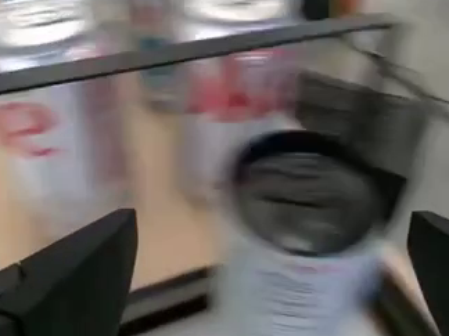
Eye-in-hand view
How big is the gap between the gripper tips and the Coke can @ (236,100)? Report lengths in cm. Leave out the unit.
13.4

